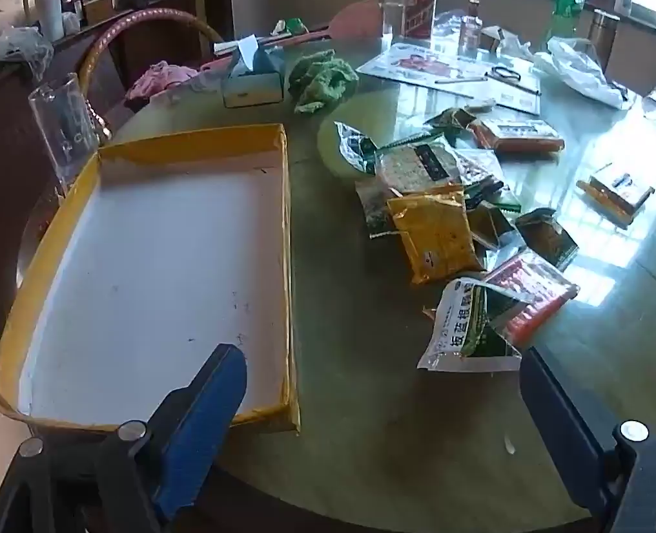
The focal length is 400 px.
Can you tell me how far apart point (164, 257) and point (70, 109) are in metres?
0.30

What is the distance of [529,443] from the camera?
23.6cm

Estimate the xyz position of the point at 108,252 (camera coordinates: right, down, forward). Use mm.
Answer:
(-205, -10, 330)

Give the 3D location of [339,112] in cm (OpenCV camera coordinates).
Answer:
(1.3, -20.7, 51.2)

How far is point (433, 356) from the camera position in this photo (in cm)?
23.3

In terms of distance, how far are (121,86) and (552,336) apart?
1511 millimetres

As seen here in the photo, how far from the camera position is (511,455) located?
23.2cm

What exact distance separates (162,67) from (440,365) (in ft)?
2.43

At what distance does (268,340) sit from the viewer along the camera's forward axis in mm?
267

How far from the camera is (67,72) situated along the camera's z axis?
998mm

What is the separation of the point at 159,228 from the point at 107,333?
0.12 m

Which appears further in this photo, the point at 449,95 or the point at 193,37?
the point at 193,37

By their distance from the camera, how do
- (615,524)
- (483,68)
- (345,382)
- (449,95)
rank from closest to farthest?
(615,524)
(345,382)
(449,95)
(483,68)

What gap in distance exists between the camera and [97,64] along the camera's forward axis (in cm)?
106.9

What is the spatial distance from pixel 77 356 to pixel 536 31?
5.789 feet

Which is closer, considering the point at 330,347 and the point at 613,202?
the point at 330,347

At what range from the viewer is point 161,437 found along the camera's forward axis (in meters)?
0.08

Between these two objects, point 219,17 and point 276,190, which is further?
point 219,17

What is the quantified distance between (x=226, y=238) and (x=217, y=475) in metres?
0.19

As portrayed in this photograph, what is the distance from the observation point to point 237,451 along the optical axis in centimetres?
24.8

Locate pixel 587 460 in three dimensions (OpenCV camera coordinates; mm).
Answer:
(53, 43, 63)

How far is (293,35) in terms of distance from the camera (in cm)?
75.5

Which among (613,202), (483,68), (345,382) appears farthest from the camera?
(483,68)
